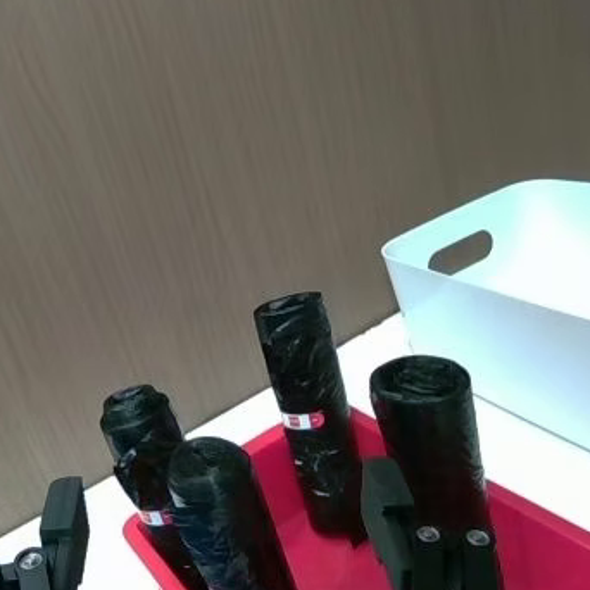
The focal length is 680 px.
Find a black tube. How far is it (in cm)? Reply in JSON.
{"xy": [294, 328], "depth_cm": 41.8}
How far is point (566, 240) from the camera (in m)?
0.637
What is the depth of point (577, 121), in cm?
80.8
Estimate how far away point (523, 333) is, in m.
0.462
